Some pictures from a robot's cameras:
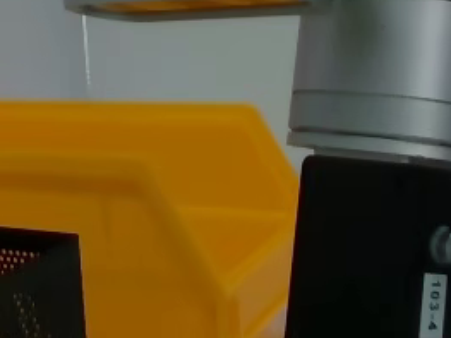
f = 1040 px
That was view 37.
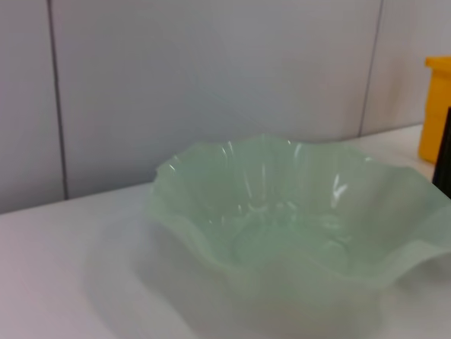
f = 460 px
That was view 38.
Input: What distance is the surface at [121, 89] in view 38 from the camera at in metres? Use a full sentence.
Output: From where the picture was taken, the surface at [121, 89] in view 38 is about 0.434m away.
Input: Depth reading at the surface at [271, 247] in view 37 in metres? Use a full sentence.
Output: The camera is separated from the surface at [271, 247] in view 37 by 0.529m.
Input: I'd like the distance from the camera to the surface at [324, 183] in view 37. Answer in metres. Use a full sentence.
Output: The z-distance from the camera to the surface at [324, 183] in view 37 is 0.279m.
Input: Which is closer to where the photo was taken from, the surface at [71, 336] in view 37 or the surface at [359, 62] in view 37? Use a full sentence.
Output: Of the two, the surface at [71, 336] in view 37 and the surface at [359, 62] in view 37, the one nearest the camera is the surface at [359, 62] in view 37.
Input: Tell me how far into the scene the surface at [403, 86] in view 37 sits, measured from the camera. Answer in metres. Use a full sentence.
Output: The estimated depth of the surface at [403, 86] in view 37 from the camera is 0.268m.
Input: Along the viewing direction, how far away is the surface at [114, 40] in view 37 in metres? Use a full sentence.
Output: The z-distance from the camera to the surface at [114, 40] in view 37 is 0.942m.
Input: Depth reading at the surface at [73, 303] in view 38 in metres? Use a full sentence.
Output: The surface at [73, 303] in view 38 lies at roughly 0.295m from the camera.
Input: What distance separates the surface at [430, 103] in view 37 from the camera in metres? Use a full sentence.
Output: Along the camera's viewing axis, the surface at [430, 103] in view 37 is 0.269m out.
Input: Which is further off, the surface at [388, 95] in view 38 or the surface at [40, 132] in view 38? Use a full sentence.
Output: Looking at the surface at [388, 95] in view 38 and the surface at [40, 132] in view 38, the one further back is the surface at [388, 95] in view 38.
